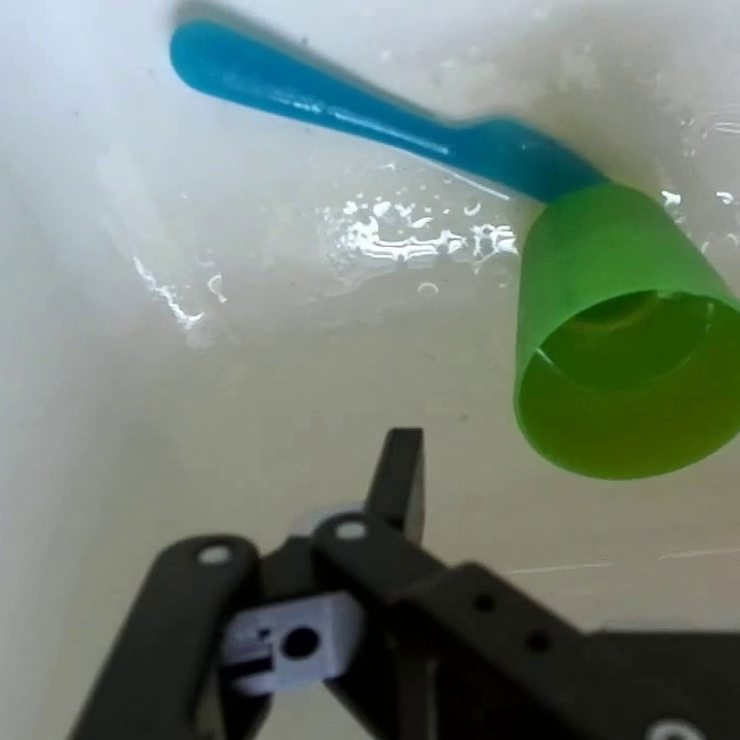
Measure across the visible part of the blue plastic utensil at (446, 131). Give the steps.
Physical size ≈ 14.9 cm
Edge pixels: (171, 44), (604, 182)
Size in the image = √((604 − 171)² + (182 − 44)²) = 454 px
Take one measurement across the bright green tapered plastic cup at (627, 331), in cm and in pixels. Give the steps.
Physical size ≈ 7.2 cm
Edge pixels: (517, 421), (709, 266)
Size in the image = √((709 − 517)² + (421 − 266)²) = 247 px
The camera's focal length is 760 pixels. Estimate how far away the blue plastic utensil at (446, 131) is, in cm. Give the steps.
Depth = focal length × physical size ÷ size in the image = 760 × 14.9 ÷ 454 = 24.9 cm
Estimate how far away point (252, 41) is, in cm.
23.9
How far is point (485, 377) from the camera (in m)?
0.33
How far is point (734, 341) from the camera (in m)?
0.23
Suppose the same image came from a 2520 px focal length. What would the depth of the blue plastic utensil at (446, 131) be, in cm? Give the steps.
Depth = focal length × physical size ÷ size in the image = 2520 × 14.9 ÷ 454 = 82.7 cm
